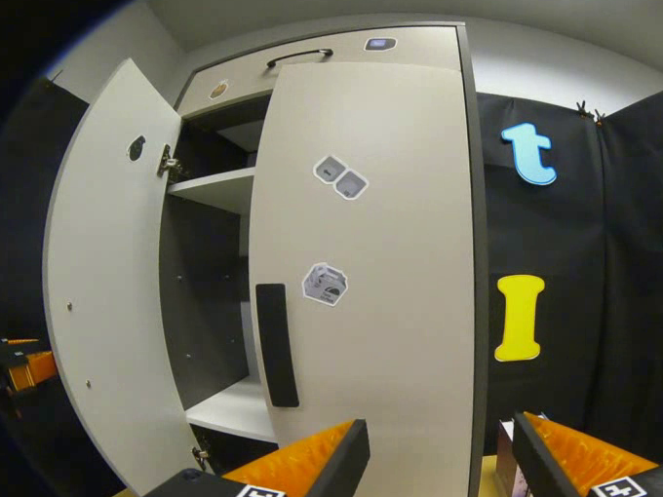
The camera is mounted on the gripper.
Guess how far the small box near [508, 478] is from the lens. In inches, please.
16.5 inches
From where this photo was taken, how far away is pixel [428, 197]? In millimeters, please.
351 millimeters
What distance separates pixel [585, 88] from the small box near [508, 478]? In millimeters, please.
2007 millimeters
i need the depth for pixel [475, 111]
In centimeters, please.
35.5 centimeters
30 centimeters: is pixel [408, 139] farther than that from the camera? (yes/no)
yes
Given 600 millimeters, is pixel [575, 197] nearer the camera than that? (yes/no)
no
